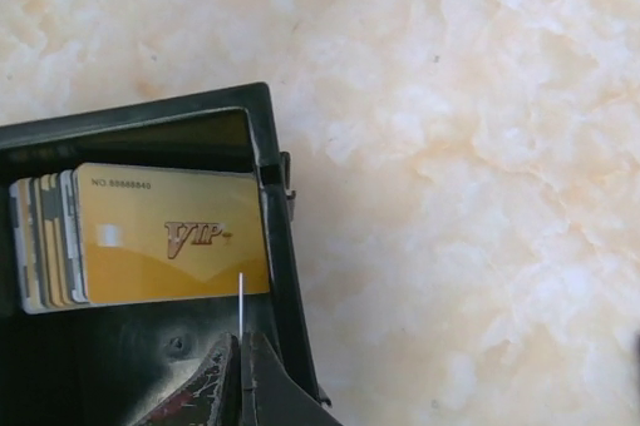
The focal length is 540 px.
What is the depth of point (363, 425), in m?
0.257
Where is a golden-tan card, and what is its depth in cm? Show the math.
Location: (167, 219)
Endpoints: (167, 170), (177, 298)
Size in the image = sqrt((177 - 167)**2 + (298 - 170)**2) = 128 px
Physical size ~ 5.4 cm
Depth = focal length * physical size / size in the image = 540 * 5.4 / 128 = 22.8 cm
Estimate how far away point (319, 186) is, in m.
0.269
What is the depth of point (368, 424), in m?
0.257
